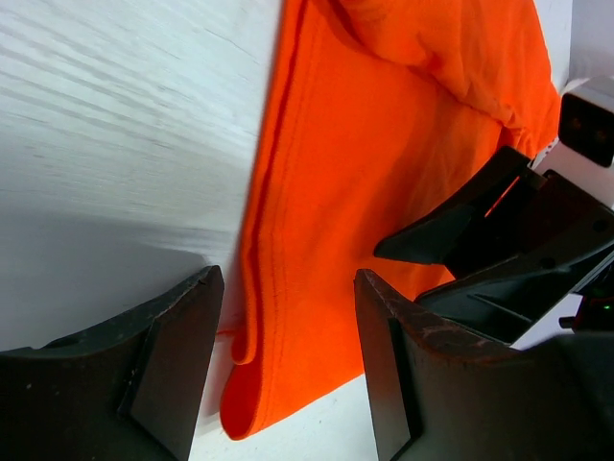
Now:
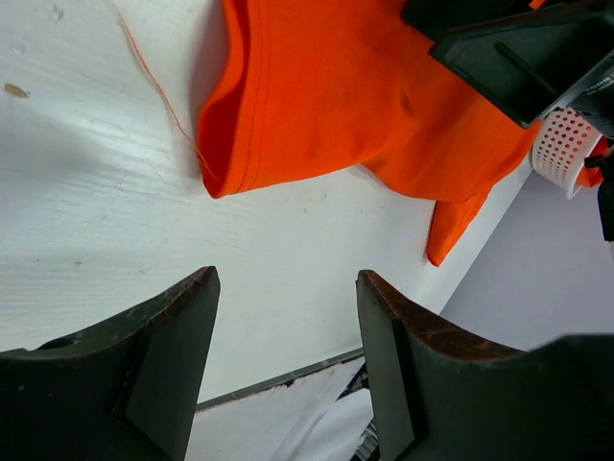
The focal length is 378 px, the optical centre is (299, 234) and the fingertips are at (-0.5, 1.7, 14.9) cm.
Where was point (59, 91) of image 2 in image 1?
out of view
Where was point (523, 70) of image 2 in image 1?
[491, 305]
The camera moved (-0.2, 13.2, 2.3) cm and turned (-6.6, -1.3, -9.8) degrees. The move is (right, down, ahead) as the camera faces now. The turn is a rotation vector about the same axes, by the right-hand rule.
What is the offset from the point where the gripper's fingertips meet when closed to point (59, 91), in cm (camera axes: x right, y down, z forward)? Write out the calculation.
Match in image 1: out of view, so can't triangulate
Depth by eye ~ 13.7 cm
Right of the camera = (x - centre x) * depth / focal length = (59 - 299) * 13.7 / 378 = -8.7 cm
Down from the camera = (y - centre y) * depth / focal length = (91 - 234) * 13.7 / 378 = -5.2 cm
From the fingertips = (right, down, depth) - fingertips = (-8.7, -5.2, 13.7) - (-0.5, 1.7, 14.9) = (-8.2, -6.9, -1.2) cm
Between the fingers? no
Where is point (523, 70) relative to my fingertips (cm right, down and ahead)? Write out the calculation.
Match in image 1: (491, 305)
Lens distortion: small
Corrected for the turn = (491, 305) rotated by (6.6, 1.3, 9.8) degrees = (487, 293)
Parallax in y = 293 - 70 = 223 px
Pixels from centre = 293 - 234 = 59 px
Depth = (focal length * move down - pixels from centre * move ahead) / parallax = (378 * 13.2 - 59 * 2.3) / 223 = (4989.6 - 135.7) / 223 = 4853.9 / 223 = 21.8 cm
Right of the camera ~ 13.1 cm
Down from the camera ~ -9.5 cm
From the fingertips = (right, down, depth) - fingertips = (13.1, -9.5, 21.8) - (-0.5, 1.7, 14.9) = (13.6, -11.2, 6.9) cm
Between the fingers? no
